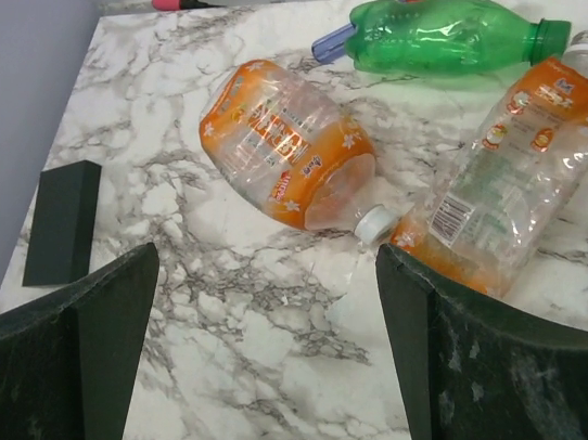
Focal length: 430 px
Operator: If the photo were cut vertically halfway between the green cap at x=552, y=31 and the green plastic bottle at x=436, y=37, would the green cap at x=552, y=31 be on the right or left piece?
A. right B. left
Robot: A
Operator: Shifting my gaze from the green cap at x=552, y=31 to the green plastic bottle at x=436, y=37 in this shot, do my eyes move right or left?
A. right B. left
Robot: B
